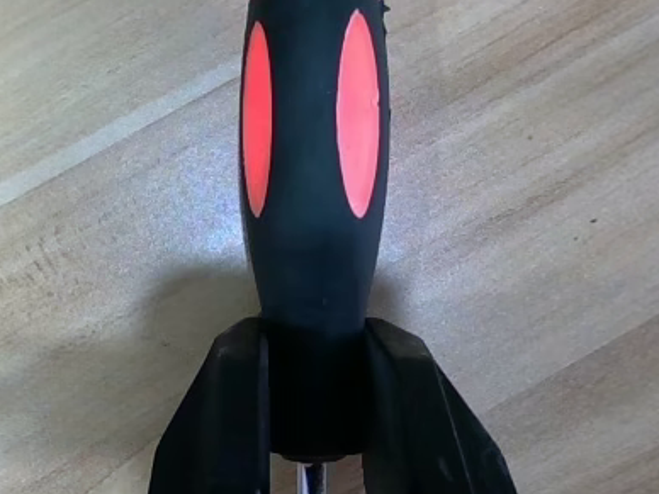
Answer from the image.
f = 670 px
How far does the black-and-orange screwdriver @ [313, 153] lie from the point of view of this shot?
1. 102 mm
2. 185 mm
1.
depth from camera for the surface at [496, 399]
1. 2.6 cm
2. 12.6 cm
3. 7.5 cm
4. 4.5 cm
2.
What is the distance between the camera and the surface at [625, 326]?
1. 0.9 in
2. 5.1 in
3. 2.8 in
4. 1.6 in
2.
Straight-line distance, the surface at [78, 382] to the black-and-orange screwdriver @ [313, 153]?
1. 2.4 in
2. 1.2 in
1.
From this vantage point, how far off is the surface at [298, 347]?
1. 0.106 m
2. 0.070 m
1.
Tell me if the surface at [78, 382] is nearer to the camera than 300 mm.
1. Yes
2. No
1.
